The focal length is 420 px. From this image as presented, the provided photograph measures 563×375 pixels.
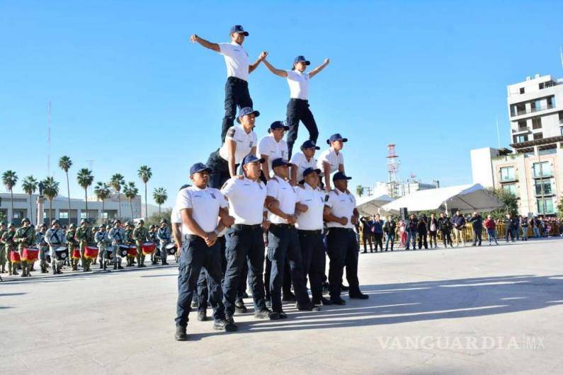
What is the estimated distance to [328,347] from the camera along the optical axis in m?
4.27

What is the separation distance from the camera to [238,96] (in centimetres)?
761

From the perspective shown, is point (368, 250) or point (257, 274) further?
point (368, 250)

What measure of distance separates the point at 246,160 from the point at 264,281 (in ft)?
8.05

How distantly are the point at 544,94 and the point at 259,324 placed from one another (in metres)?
81.1

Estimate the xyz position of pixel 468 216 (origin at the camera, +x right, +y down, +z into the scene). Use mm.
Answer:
(14427, 2213, 32750)

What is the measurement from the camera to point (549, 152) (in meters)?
63.1

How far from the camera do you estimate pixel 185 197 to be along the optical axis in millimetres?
5242

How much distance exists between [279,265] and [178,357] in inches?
87.6

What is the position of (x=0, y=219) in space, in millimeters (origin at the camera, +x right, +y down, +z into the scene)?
(-44882, 5144, 67750)

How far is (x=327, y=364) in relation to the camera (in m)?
3.72

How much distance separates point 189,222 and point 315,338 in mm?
1980

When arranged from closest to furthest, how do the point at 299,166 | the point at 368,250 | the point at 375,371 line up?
the point at 375,371 < the point at 299,166 < the point at 368,250

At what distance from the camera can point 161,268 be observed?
16.9 meters

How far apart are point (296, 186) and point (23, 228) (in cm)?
1373

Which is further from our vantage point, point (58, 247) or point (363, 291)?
point (58, 247)

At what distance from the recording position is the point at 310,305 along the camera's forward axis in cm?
631

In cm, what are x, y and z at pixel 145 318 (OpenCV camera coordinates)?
(-197, 190, 616)

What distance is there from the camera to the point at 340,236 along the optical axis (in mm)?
7016

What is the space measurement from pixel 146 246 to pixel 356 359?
632 inches

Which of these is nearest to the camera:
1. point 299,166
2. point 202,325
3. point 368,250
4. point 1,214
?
point 202,325

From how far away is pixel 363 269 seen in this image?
486 inches

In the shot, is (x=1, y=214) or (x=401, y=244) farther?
(x=1, y=214)
